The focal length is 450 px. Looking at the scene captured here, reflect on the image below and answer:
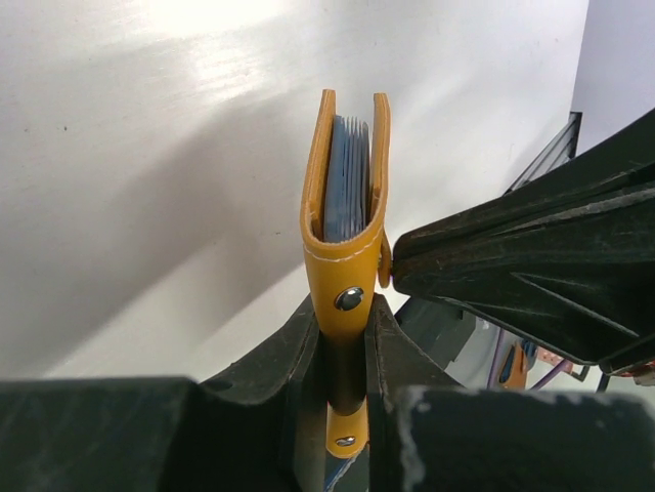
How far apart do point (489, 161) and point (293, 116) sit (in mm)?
260

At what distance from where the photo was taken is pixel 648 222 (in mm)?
107

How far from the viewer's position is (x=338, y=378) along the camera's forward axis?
0.119 metres

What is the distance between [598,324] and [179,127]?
0.516ft

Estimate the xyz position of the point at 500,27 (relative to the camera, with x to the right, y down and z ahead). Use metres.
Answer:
(0.135, -0.170, 0.335)

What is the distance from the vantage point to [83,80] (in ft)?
0.423

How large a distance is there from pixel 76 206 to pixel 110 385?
0.119m

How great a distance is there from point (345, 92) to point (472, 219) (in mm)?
110

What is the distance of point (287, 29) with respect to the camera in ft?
0.583

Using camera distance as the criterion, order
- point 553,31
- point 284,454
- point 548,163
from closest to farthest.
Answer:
point 284,454 → point 553,31 → point 548,163

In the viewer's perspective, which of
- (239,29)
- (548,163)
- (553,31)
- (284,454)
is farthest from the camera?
(548,163)

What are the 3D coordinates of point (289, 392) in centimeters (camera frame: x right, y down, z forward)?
(-0.6, 2.3, 7.1)

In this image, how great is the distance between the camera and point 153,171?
152 mm

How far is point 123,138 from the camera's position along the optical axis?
0.142m

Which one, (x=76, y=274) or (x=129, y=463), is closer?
(x=129, y=463)

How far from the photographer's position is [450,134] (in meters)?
0.319

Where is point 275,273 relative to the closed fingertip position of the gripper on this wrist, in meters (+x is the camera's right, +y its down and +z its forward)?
(-0.032, -0.005, 0.063)

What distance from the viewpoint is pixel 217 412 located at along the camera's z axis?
0.141ft

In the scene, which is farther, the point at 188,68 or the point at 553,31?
the point at 553,31

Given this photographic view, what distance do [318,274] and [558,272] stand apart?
0.081 meters

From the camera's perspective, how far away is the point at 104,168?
140 millimetres

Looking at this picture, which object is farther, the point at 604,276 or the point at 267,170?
the point at 267,170

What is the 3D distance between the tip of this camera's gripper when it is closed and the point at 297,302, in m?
0.087

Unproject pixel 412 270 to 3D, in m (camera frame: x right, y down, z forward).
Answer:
(0.027, 0.008, 0.140)

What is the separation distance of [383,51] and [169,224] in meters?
0.142

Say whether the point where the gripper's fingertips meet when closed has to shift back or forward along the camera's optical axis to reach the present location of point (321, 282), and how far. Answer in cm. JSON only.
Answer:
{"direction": "back", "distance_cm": 5.4}

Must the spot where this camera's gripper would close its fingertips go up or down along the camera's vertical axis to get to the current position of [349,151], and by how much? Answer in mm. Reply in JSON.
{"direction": "up", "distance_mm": 42}
